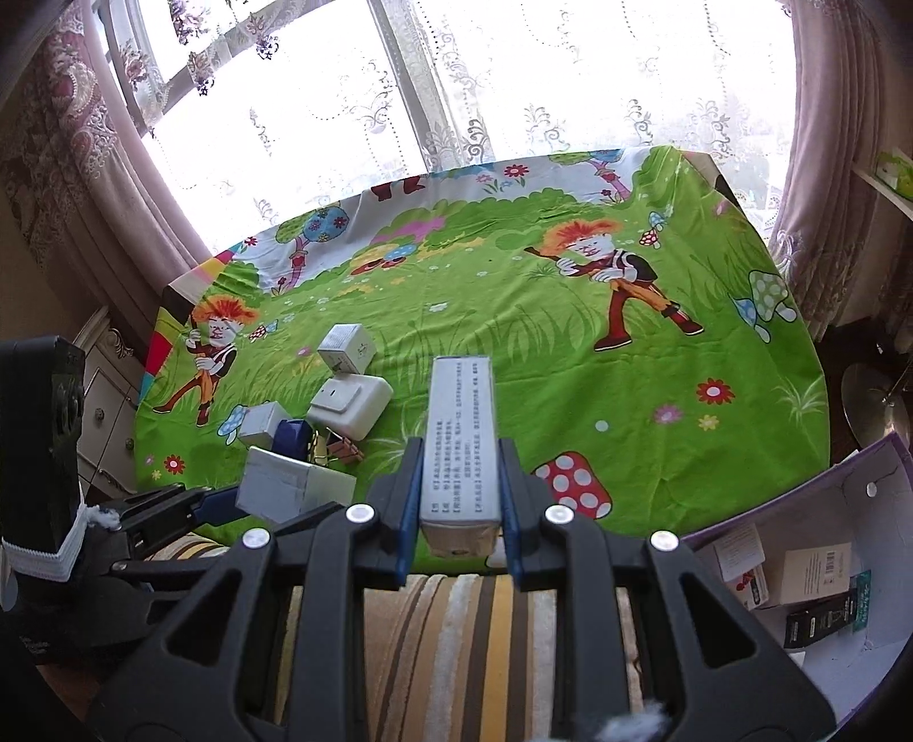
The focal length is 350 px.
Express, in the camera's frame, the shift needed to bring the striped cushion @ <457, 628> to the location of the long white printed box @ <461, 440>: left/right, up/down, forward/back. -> right by 2mm, up by 103mm, back by 21mm
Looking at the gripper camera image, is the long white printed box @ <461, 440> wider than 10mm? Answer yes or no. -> yes
